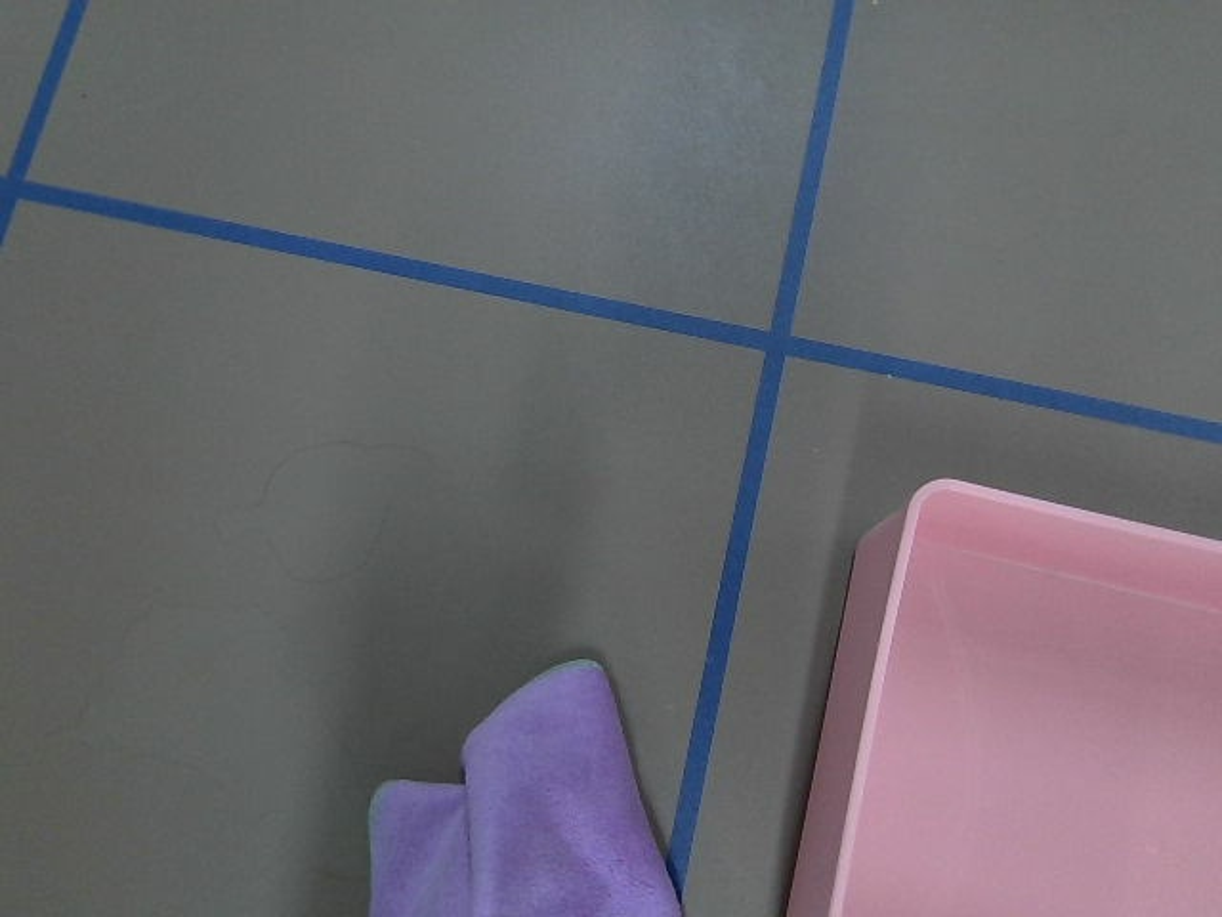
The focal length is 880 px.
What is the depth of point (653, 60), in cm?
46.1
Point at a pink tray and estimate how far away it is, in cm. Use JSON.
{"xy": [1020, 763], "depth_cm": 40.0}
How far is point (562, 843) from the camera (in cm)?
35.0
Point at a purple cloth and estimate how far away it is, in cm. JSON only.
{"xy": [545, 830], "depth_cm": 34.5}
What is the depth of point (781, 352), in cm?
43.5
